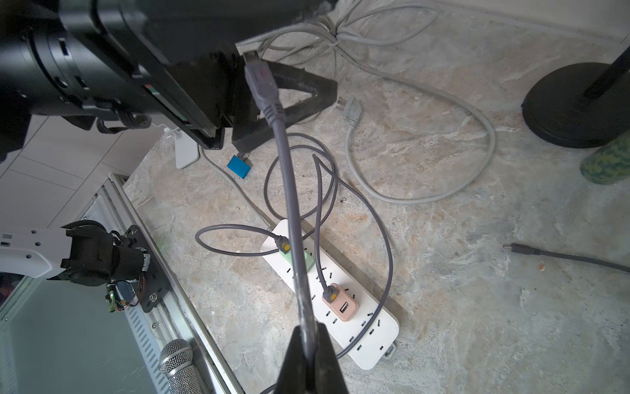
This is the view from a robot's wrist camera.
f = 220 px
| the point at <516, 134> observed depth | 320 millimetres |
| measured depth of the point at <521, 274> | 276 millimetres |
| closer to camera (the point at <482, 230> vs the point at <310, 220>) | the point at <482, 230> |
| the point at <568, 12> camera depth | 328 millimetres |
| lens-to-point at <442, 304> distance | 294 millimetres |
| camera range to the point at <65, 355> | 508 millimetres |
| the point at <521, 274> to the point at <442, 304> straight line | 100 millimetres |
